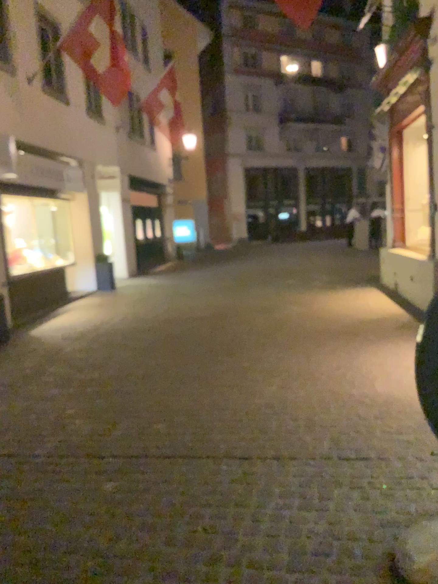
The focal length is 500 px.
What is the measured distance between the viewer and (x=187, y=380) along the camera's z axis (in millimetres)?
4754

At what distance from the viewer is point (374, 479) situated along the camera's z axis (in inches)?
106

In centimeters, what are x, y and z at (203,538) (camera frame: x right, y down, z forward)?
(-7, 121, 238)

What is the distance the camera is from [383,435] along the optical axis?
3158mm

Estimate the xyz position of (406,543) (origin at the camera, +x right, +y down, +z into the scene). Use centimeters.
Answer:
(80, 110, 212)

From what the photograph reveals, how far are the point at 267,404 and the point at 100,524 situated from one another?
1.71 metres

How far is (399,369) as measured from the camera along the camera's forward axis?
425cm

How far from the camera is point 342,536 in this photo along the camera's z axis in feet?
7.43

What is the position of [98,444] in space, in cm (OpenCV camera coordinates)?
(-86, 115, 356)

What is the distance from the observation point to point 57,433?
386 cm

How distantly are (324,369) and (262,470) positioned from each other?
70.7 inches

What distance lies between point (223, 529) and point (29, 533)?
1044 mm

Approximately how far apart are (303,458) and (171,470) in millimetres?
818

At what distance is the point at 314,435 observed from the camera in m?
3.29

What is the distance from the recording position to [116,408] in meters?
4.24

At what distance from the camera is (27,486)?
3104 mm
